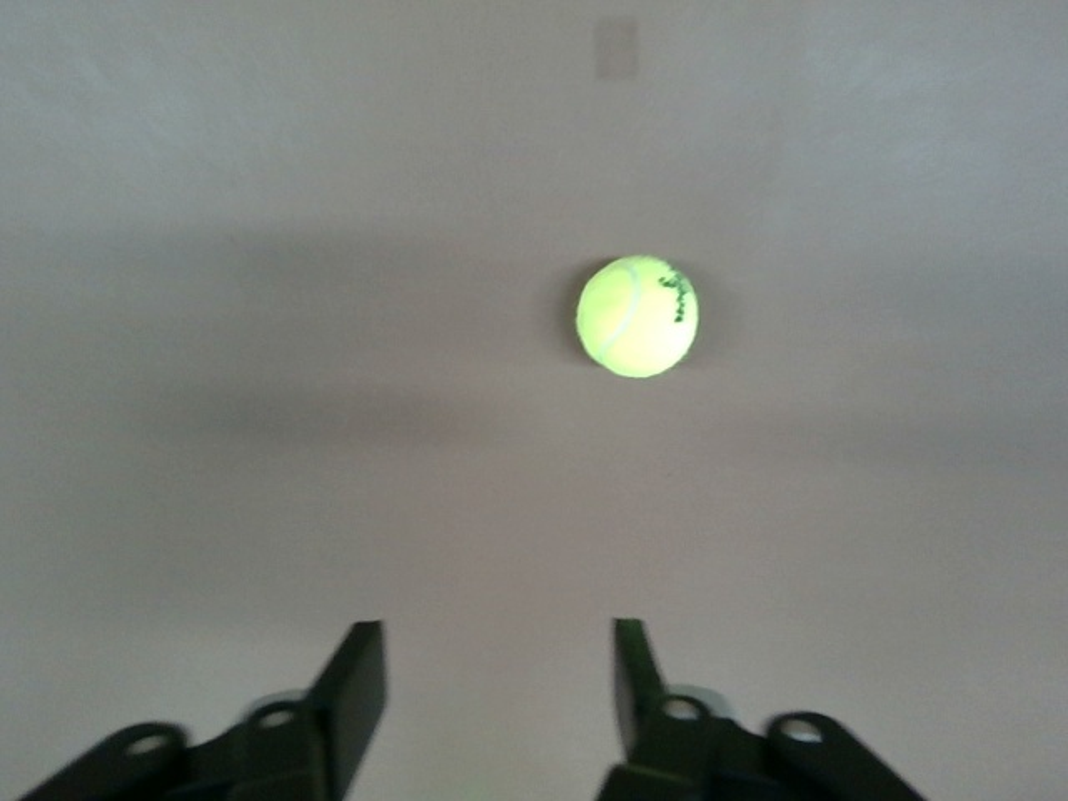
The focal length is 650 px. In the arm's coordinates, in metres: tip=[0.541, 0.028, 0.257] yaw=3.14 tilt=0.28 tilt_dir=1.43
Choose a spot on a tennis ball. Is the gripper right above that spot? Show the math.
Tennis ball: at (636, 321)
Spot straight below the gripper: (538, 356)
Error right in the image ≈ 0.056 m
Error up in the image ≈ 0.033 m
Image right, in the arm's axes = (cos(yaw), sin(yaw)) = (cos(3.14), sin(3.14)) = (-1.000, 0.002)
Image up, in the arm's axes = (-sin(yaw), cos(yaw)) = (-0.002, -1.000)
Move = error right * image right + error up * image up = 0.056 * (-1.000, 0.002) + 0.033 * (-0.002, -1.000) = (-0.056, -0.033) m
Target = tip + move = (0.541, 0.028) + (-0.056, -0.033) = (0.485, -0.005) m
Length of the move = sqrt((-0.056)^2 + (-0.033)^2) = 0.065 m
Lined up (within 0.02 m)? 0.065 >= 0.02, so no
